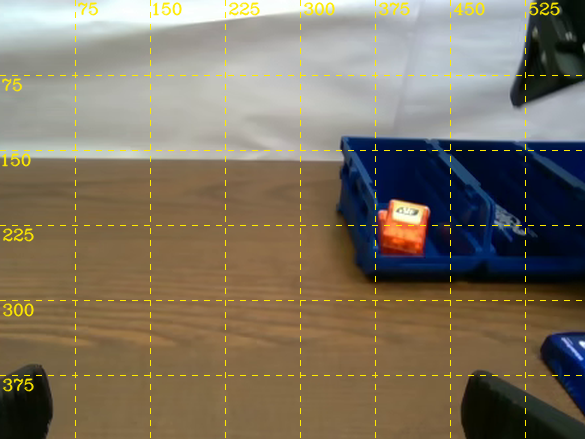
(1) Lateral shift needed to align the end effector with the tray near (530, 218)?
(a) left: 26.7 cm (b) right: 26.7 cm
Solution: (b)
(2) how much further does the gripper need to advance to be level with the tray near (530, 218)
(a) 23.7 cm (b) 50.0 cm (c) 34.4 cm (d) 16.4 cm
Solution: (c)
